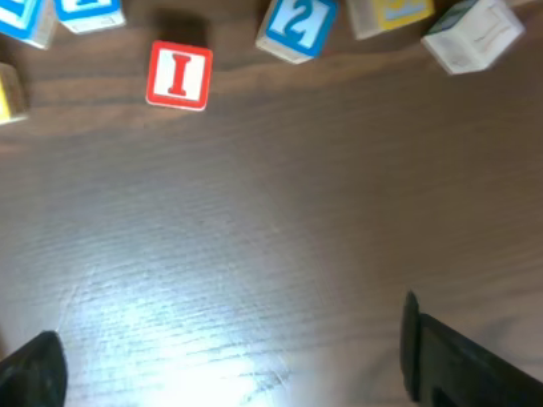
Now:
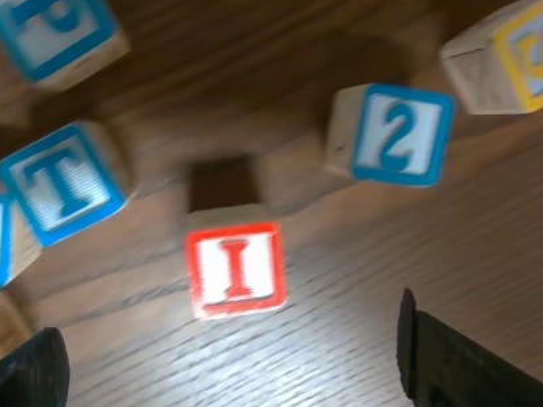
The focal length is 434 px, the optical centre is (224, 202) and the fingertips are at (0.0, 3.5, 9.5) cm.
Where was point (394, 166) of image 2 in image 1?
[293, 38]
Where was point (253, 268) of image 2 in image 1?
[190, 78]
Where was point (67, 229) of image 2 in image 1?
[78, 14]
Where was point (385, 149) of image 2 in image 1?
[289, 25]
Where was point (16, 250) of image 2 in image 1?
[41, 20]
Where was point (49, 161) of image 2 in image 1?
out of view
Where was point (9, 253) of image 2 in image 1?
[36, 20]
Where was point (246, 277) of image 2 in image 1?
[184, 83]
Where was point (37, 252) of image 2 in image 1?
[52, 28]
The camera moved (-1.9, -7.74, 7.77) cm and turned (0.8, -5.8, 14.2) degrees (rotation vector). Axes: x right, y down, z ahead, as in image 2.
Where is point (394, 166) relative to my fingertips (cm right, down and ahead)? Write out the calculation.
In image 1: (293, 38)
Lens distortion: small
Without the rotation = (293, 38) rotated by (-0.8, 5.8, -14.2) degrees = (295, 25)
Shift in y = 25 − 166 = -141 px
Pixels from centre = 25 − 202 = -177 px
Depth = (focal length × move down − pixels from centre × move ahead) ÷ shift = (434 × (-7.74) − (-177) × 7.77) ÷ (-141) = (-3359.16 − (-1375.29)) ÷ (-141) = -1983.87 ÷ (-141) = 14.1 cm
Right of the camera = (x − centre x) × depth ÷ focal length = (394 − 224) × 14.1 ÷ 434 = 5.5 cm
Down from the camera = (y − centre y) × depth ÷ focal length = (166 − 202) × 14.1 ÷ 434 = -1.2 cm
Offset = (right, down, depth) − fingertips = (5.5, -1.2, 14.1) − (0.0, 3.5, 9.5) = (5.5, -4.7, 4.6) cm
Between the fingers? no
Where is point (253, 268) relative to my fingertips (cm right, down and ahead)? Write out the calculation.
In image 1: (190, 78)
Lens distortion: small
Without the rotation = (190, 78) rotated by (-0.8, 5.8, -14.2) degrees = (205, 92)
Shift in y = 92 − 268 = -176 px
Pixels from centre = 92 − 202 = -110 px
Depth = (focal length × move down − pixels from centre × move ahead) ÷ shift = (434 × (-7.74) − (-110) × 7.77) ÷ (-176) = (-3359.16 − (-854.7)) ÷ (-176) = -2504.46 ÷ (-176) = 14.2 cm
Right of the camera = (x − centre x) × depth ÷ focal length = (253 − 224) × 14.2 ÷ 434 = 0.9 cm
Down from the camera = (y − centre y) × depth ÷ focal length = (268 − 202) × 14.2 ÷ 434 = 2.2 cm
Offset = (right, down, depth) − fingertips = (0.9, 2.2, 14.2) − (0.0, 3.5, 9.5) = (0.9, -1.3, 4.7) cm
Between the fingers? no
